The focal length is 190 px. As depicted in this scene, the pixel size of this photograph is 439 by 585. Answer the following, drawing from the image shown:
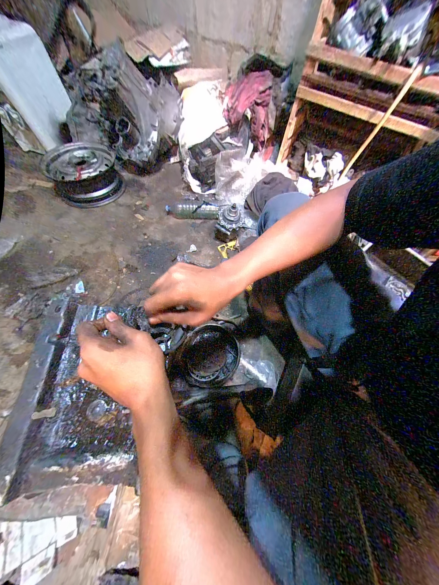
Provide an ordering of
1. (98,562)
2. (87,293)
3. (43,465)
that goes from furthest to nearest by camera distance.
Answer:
(87,293)
(98,562)
(43,465)

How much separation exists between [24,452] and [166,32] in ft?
5.891

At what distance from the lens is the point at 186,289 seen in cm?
23.0

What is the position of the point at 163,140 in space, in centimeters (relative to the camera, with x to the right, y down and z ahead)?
(-29.8, -81.1, 98.7)

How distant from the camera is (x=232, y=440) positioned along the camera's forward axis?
1.493 ft

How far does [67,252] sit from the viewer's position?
2.796 feet

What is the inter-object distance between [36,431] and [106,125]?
123.8cm

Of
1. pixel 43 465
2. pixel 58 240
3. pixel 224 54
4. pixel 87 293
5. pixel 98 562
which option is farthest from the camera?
pixel 224 54

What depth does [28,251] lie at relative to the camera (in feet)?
2.735

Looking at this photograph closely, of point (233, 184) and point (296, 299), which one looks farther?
point (233, 184)

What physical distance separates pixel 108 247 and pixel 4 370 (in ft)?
1.904

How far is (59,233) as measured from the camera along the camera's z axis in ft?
2.963

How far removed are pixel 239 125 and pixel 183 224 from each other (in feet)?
1.740

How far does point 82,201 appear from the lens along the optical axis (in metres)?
0.985

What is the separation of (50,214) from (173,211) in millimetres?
624

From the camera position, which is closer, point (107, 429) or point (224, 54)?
point (107, 429)

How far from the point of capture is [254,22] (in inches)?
33.30

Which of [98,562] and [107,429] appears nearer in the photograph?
[107,429]

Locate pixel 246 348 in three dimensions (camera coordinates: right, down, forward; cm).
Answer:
(10.4, 21.4, 70.3)

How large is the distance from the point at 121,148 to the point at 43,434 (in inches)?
47.00

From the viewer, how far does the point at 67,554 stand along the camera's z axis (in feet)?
1.419

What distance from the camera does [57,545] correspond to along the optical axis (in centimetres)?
42.9

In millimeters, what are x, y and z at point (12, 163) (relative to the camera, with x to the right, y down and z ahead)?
(-1228, -764, 1100)
